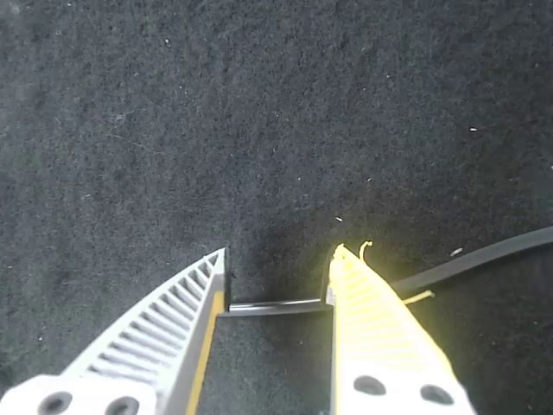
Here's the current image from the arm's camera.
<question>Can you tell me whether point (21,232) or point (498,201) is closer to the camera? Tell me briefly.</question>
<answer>Going with point (498,201).</answer>
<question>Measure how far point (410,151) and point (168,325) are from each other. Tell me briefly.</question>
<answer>About 9.6 centimeters.</answer>
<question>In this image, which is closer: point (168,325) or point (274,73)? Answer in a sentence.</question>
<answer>I'd say point (168,325).</answer>
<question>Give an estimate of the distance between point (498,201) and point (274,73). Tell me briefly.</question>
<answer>~8.8 centimeters</answer>
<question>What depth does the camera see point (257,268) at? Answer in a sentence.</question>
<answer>Point (257,268) sits about 13.8 centimeters away.</answer>
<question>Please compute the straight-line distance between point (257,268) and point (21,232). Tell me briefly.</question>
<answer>9.6 centimeters</answer>
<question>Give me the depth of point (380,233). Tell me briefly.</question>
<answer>About 13.3 centimeters.</answer>
